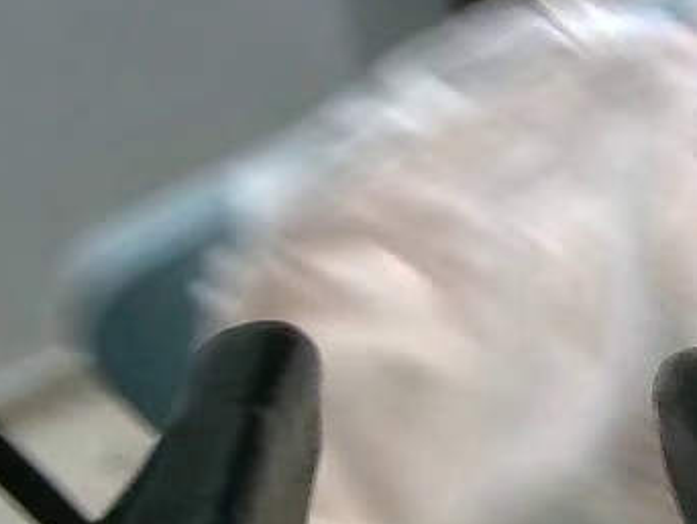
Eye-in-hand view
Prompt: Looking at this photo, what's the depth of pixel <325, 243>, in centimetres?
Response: Maybe 23.9 cm.

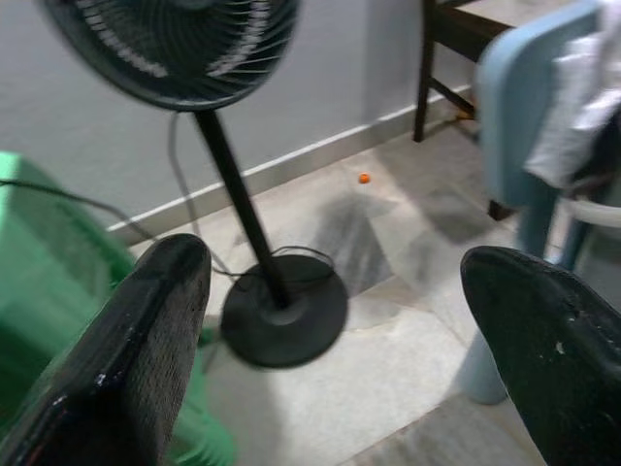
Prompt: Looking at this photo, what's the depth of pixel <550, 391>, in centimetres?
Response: Maybe 6.9 cm.

